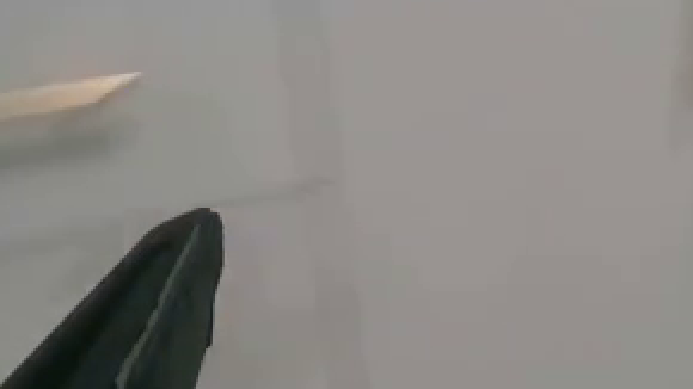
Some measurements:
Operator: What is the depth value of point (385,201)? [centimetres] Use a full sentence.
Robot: In camera coordinates, point (385,201) has a depth of 70.1cm.
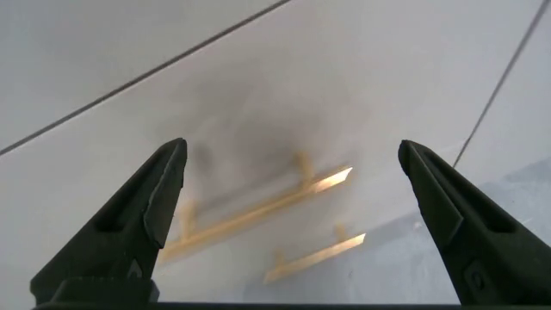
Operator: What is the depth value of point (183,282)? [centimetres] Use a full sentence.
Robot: In camera coordinates, point (183,282) has a depth of 40.4cm.
